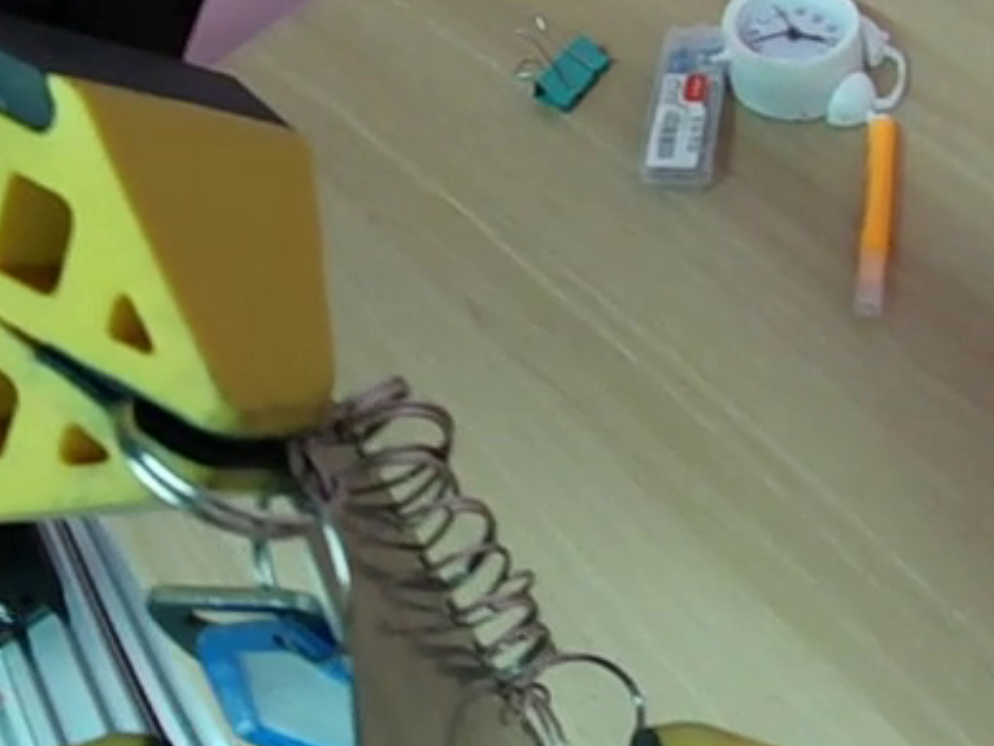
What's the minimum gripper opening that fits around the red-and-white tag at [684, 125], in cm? ~4.7 centimetres
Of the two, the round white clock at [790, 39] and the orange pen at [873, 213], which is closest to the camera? the orange pen
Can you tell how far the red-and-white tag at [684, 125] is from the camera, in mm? ~601 millimetres
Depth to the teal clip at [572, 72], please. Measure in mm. ~672 millimetres
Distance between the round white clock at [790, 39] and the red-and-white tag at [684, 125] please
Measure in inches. ~3.5 inches
